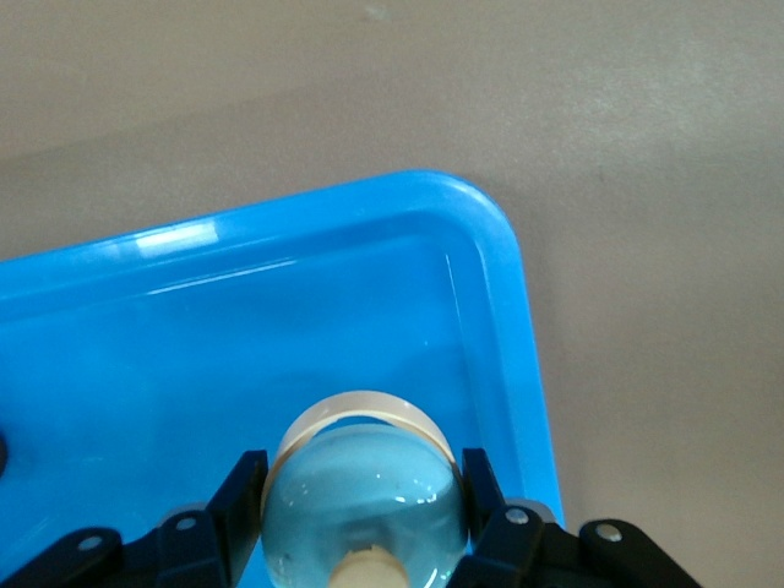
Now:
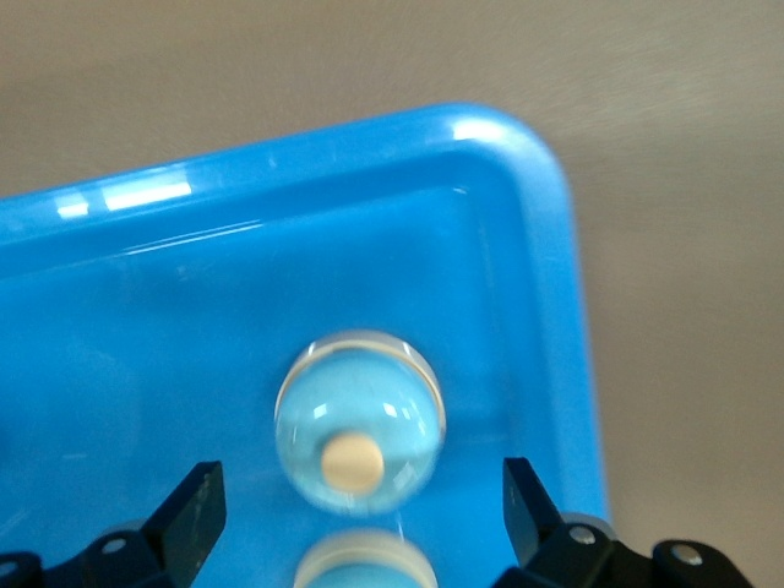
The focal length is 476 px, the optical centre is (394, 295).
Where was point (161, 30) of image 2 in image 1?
[172, 102]
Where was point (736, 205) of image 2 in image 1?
[680, 248]
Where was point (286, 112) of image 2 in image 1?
[280, 170]
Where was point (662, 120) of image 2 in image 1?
[611, 175]
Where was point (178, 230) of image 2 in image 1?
[187, 274]
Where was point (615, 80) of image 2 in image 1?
[568, 140]
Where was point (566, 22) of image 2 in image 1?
[524, 91]
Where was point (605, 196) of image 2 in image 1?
[562, 241]
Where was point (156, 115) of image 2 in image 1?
[168, 174]
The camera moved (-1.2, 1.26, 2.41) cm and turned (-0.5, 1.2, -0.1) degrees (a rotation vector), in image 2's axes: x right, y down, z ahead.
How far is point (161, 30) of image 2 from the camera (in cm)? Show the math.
Same point in image 1: (172, 102)
Lens distortion: small
Without the rotation = (172, 102) rotated by (0.5, -1.2, 0.1) degrees = (159, 95)
Shift in y = 95 − 30 = 65 px
Pixels from centre = 95 − 295 = -200 px
Depth = (focal length × move down − pixels from centre × move ahead) ÷ shift = (476 × 1.26 − (-200) × 2.41) ÷ 65 = (599.76 − (-482)) ÷ 65 = 1081.76 ÷ 65 = 16.6 cm
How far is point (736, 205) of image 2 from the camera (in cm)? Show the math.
Same point in image 1: (680, 248)
Lens distortion: small
Without the rotation = (680, 248) rotated by (0.5, -1.2, 0.1) degrees = (667, 245)
Shift in x = 667 − 736 = -69 px
Pixels from centre = 667 − 394 = 273 px
Depth = (focal length × move right − pixels from centre × move ahead) ÷ shift = (476 × (-1.2) − 273 × 2.41) ÷ (-69) = (-571.2 − 657.93) ÷ (-69) = -1229.13 ÷ (-69) = 17.8 cm
